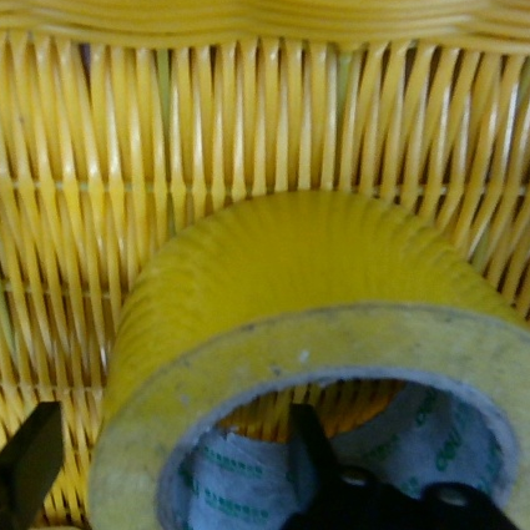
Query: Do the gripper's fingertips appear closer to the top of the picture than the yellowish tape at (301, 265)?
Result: No.
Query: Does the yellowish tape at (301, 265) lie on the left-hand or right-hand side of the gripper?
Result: From what I can see, right.
